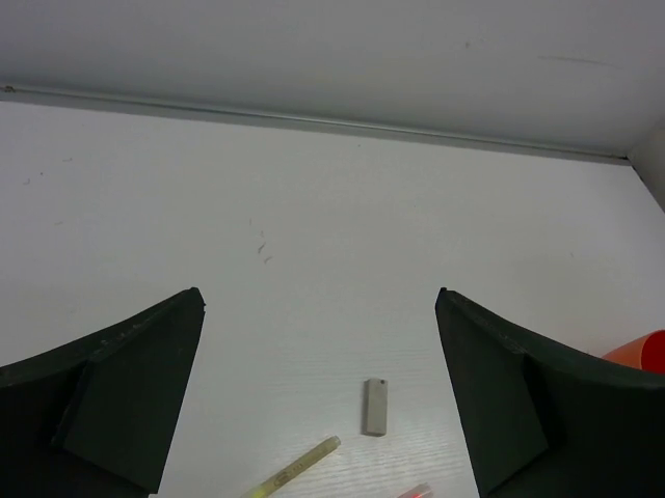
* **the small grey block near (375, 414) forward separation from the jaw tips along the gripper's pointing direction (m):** 0.054
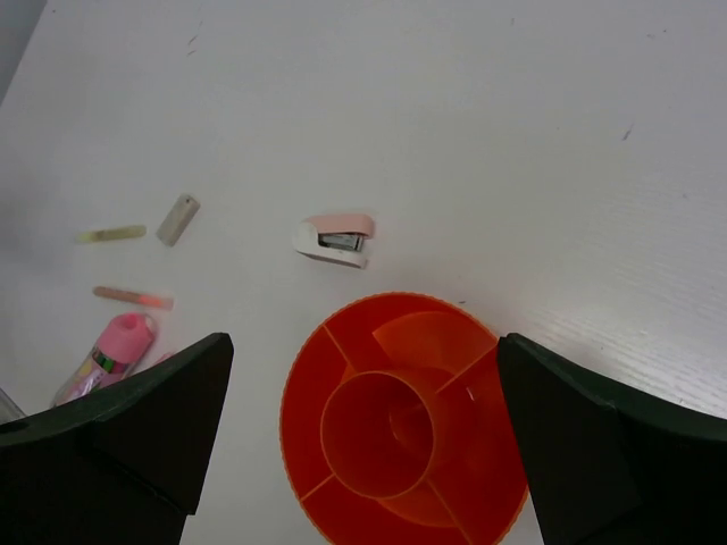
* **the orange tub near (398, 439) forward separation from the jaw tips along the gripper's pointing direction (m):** 0.030
